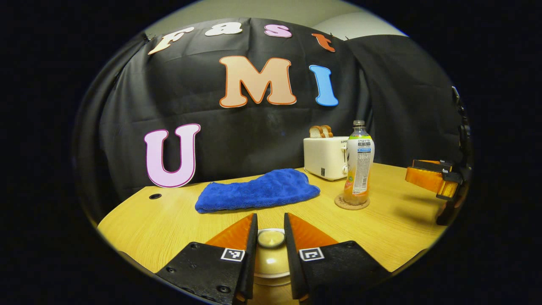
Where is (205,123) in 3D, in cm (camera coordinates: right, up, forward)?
(-28.2, 15.1, 52.5)

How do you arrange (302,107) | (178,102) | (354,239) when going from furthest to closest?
(302,107)
(178,102)
(354,239)

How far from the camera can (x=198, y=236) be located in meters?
0.183

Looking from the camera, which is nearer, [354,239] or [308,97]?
[354,239]

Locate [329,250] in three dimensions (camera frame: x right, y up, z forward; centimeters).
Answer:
(3.8, -7.0, 6.0)

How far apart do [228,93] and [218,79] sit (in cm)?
10.7

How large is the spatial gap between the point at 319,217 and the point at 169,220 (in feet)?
1.122

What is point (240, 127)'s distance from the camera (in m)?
0.580

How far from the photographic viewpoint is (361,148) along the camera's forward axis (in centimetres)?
22.4

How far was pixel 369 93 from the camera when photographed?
62.0 centimetres

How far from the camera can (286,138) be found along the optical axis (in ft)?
2.138

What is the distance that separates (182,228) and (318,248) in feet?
0.905

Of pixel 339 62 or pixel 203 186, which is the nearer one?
pixel 203 186

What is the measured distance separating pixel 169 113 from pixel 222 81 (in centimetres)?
29.6

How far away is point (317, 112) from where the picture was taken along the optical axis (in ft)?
2.230

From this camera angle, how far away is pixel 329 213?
24.1cm

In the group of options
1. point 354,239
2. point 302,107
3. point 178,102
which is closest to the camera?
point 354,239

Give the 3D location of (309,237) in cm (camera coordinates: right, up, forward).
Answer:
(3.2, -7.9, 9.0)

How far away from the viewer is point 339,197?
0.301 meters

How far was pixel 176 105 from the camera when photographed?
466 mm

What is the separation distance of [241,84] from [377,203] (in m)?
0.708

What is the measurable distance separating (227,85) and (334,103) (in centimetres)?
59.6
